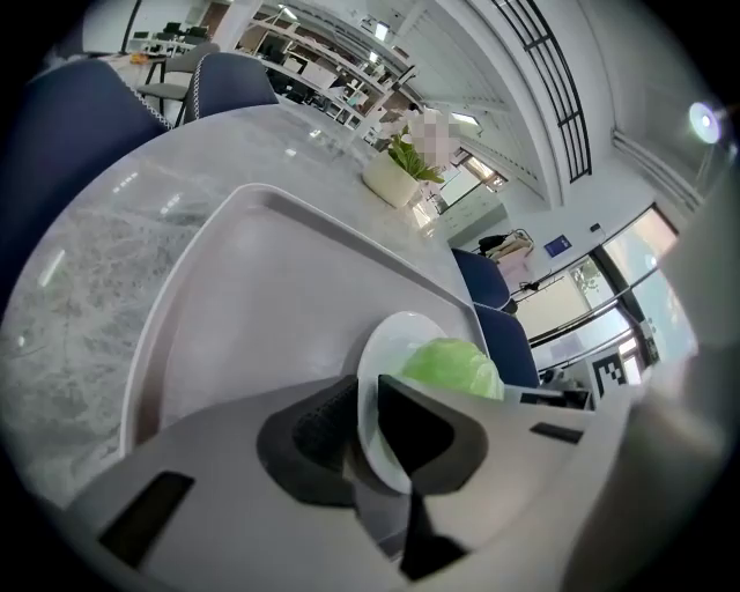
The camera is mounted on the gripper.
Of pixel (414,296) and pixel (460,279), the one nearer the lens is pixel (414,296).
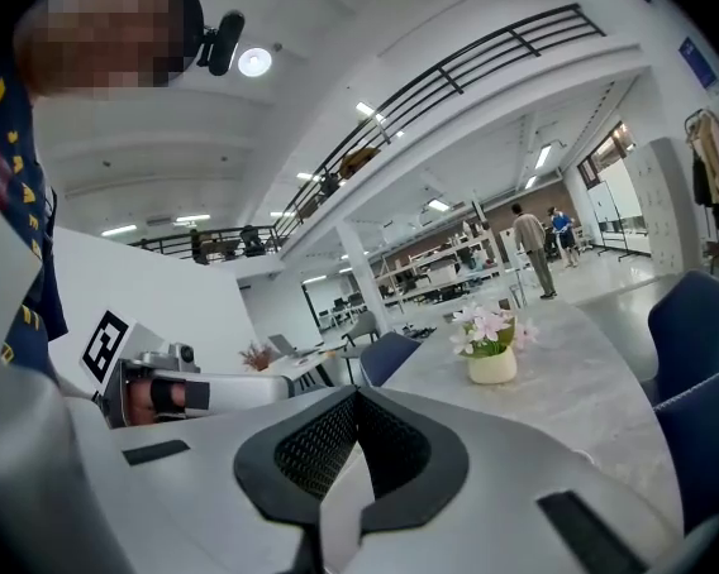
Of pixel (512,334) and pixel (224,216), the one nearer the lens is pixel (512,334).
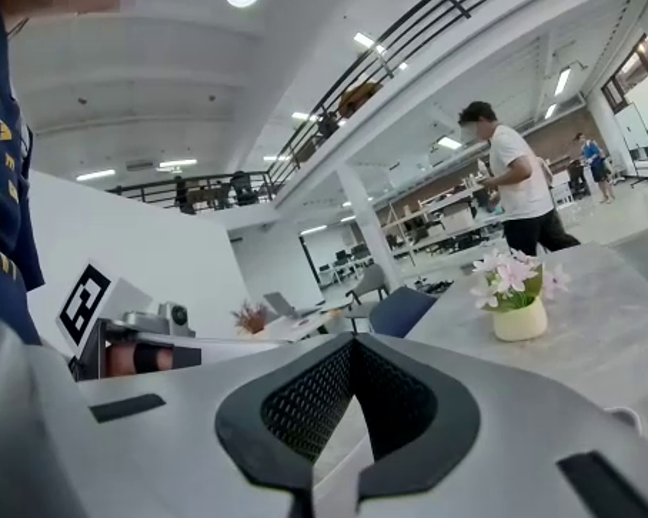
Of pixel (430,234) and pixel (254,40), the one nearer the lens is pixel (430,234).
